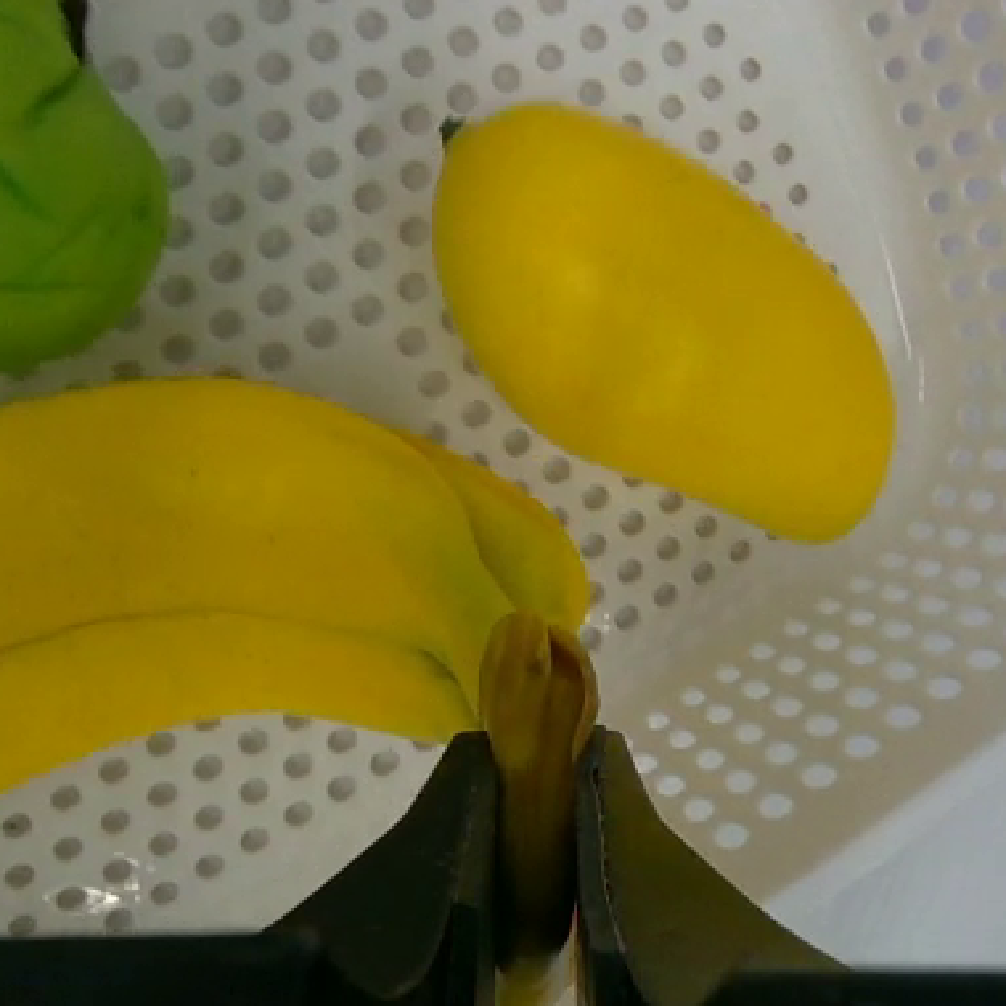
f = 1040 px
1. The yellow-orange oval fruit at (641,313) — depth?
19.6 cm or so.
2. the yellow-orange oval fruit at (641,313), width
I'd say 5.9 cm.
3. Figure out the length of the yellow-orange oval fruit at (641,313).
Looks like 10.7 cm.
